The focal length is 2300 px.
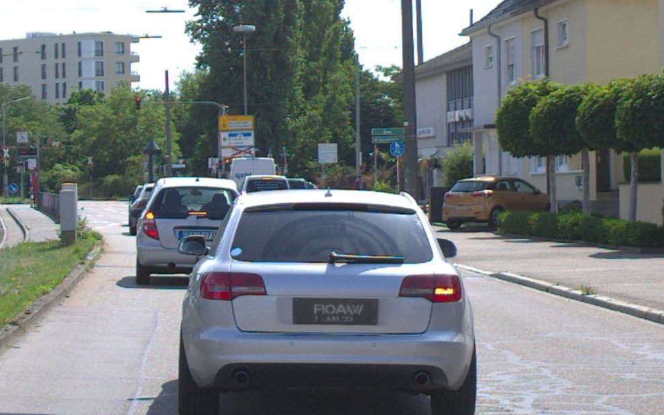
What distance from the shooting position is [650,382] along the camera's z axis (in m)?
17.8

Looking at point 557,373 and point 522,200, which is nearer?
point 557,373

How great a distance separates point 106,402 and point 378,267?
3091 millimetres

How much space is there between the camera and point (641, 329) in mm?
23750

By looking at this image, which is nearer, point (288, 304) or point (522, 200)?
point (288, 304)

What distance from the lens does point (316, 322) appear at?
1315 centimetres

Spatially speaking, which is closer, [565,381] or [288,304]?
[288,304]

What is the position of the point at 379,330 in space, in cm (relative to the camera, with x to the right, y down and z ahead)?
(27, 70, 1321)

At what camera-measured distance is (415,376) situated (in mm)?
13253

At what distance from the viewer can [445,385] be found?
13280mm

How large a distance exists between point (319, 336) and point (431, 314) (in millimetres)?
661

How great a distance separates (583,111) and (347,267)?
138 ft

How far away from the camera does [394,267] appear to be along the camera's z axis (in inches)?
523

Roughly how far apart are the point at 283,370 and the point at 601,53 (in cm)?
5405

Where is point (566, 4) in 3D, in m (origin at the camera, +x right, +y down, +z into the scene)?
(7.19, -6.19, 70.91)

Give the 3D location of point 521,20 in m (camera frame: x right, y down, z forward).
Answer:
(6.37, -6.25, 77.64)

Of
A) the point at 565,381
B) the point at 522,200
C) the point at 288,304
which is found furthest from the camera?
the point at 522,200

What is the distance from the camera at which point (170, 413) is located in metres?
15.0

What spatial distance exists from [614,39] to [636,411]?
50.9m

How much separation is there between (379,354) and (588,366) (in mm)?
6375

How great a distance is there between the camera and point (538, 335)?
2275 centimetres

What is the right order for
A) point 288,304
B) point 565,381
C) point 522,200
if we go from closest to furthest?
point 288,304
point 565,381
point 522,200

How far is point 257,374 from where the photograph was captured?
13.2 metres
